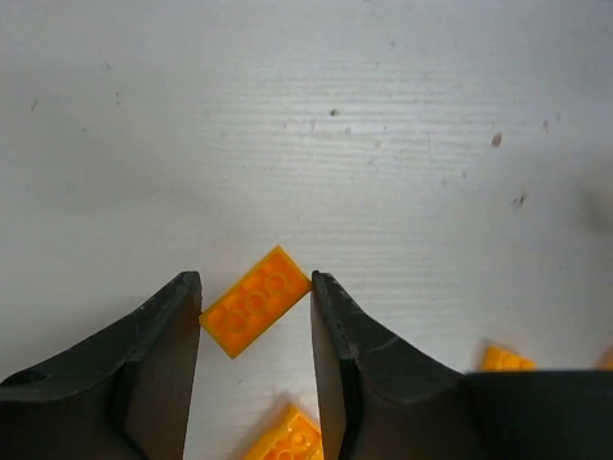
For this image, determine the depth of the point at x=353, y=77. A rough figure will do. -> 20 cm
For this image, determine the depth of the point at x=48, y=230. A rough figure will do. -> 17 cm
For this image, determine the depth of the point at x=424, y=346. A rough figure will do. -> 21 cm
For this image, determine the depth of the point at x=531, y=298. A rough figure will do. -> 22 cm
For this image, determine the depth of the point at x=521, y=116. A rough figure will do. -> 22 cm
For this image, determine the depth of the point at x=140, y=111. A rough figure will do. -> 18 cm
